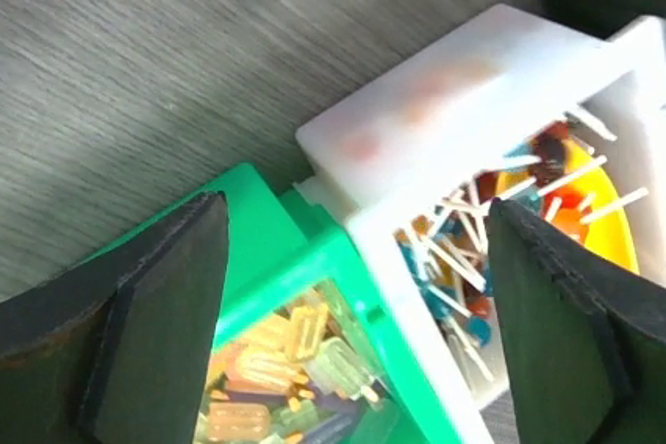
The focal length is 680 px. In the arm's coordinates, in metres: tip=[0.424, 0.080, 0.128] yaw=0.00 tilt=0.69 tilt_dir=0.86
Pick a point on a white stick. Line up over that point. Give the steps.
White stick: at (637, 196)
Spot straight below the gripper: (216, 79)
Error right in the picture ≈ 0.144 m
Error up in the picture ≈ -0.051 m
Picture right, in the arm's axes = (cos(yaw), sin(yaw)) = (cos(0.00), sin(0.00)) = (1.000, 0.000)
Picture up, in the arm's axes = (-sin(yaw), cos(yaw)) = (0.000, 1.000)
Move = error right * picture right + error up * picture up = 0.144 * (1.000, 0.000) + (-0.051) * (0.000, 1.000) = (0.144, -0.051) m
Target = tip + move = (0.424, 0.080) + (0.144, -0.051) = (0.568, 0.029) m
Length of the move = sqrt(0.144^2 + (-0.051)^2) = 0.153 m
Lined up to begin with (within 0.02 m)? 0.153 >= 0.02, so no
